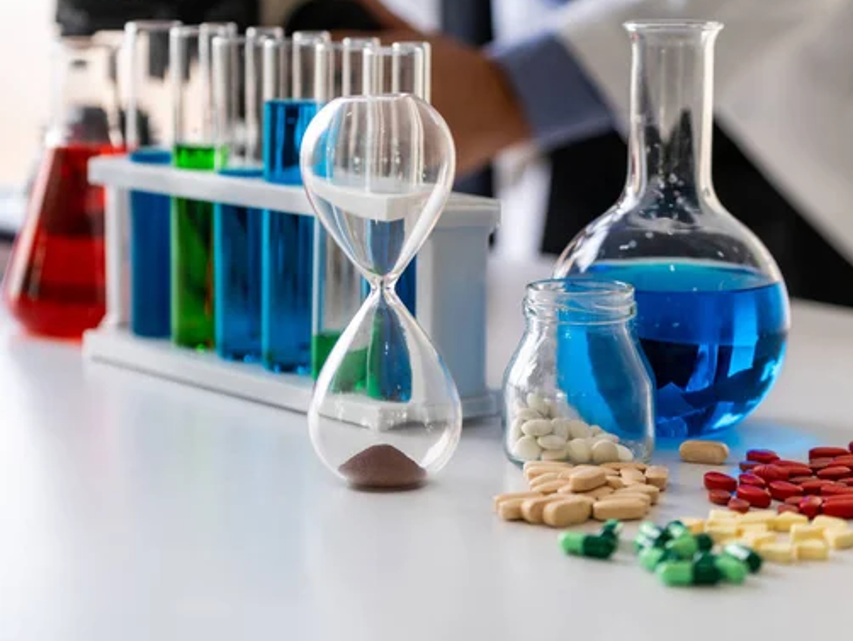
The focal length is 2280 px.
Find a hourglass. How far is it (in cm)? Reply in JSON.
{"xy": [383, 339], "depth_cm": 82.2}
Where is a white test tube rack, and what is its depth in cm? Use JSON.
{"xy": [254, 381], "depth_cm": 93.8}
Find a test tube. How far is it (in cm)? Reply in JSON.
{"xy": [328, 255], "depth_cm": 91.0}
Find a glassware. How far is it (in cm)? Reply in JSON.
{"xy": [685, 245], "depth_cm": 88.5}
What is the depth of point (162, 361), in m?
0.983
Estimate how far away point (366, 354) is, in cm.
82.3
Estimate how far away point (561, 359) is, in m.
0.834
